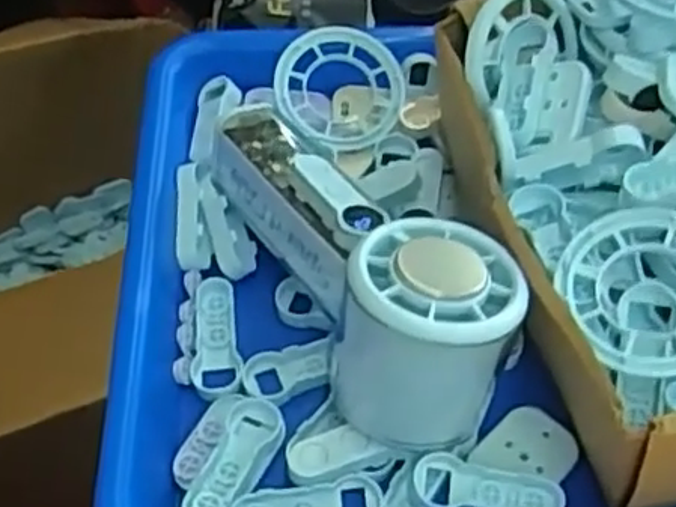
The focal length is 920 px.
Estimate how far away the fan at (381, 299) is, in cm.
32.7
